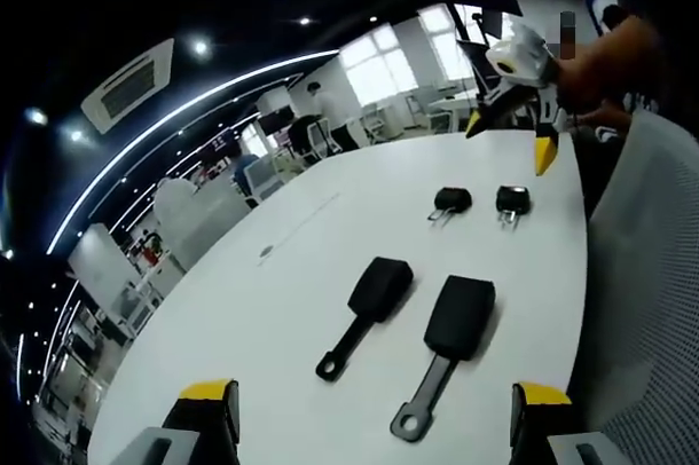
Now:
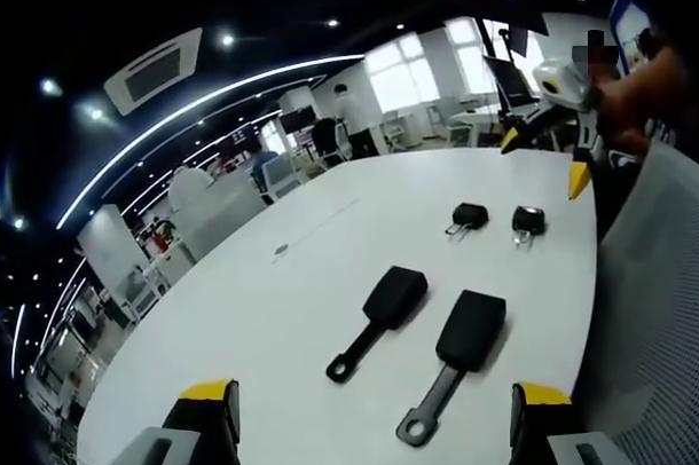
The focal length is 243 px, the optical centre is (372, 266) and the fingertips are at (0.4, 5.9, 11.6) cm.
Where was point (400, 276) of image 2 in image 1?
[383, 267]
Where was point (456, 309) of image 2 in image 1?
[443, 296]
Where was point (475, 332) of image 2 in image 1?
[464, 319]
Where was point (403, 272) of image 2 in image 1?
[387, 262]
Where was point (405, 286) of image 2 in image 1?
[388, 277]
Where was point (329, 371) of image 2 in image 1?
[319, 370]
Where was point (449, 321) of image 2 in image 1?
[436, 309]
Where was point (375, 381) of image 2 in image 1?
[365, 377]
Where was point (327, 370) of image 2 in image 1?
[316, 369]
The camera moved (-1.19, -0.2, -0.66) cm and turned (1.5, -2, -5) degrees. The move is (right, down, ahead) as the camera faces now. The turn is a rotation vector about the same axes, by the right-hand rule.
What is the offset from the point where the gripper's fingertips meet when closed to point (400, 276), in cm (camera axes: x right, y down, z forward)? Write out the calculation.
Match in image 1: (383, 267)
Lens distortion: small
Without the rotation = (383, 267) rotated by (-1.5, 2, 5) degrees = (391, 275)
Shift in x = 391 - 400 = -9 px, too small to triangulate
Depth by eye ≈ 29.1 cm
Right of the camera = (x - centre x) * depth / focal length = (400 - 372) * 29.1 / 243 = 3.4 cm
Down from the camera = (y - centre y) * depth / focal length = (276 - 266) * 29.1 / 243 = 1.2 cm
From the fingertips = (right, down, depth) - fingertips = (3.4, 1.2, 29.1) - (0.4, 5.9, 11.6) = (3.0, -4.7, 17.5) cm
Would closing now pinch that exact spot? no
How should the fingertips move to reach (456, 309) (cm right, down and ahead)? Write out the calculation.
Match in image 1: (443, 296)
Lens distortion: small
Without the rotation = (443, 296) rotated by (-1.5, 2, 5) degrees = (449, 309)
Shift in x = 449 - 456 = -7 px, too small to triangulate
Depth by eye ≈ 22.6 cm
Right of the camera ≈ 8.3 cm
Down from the camera ≈ 4.3 cm
From the fingertips = (right, down, depth) - fingertips = (8.3, 4.3, 22.6) - (0.4, 5.9, 11.6) = (7.9, -1.6, 11.0) cm
Would closing now pinch that exact spot? no
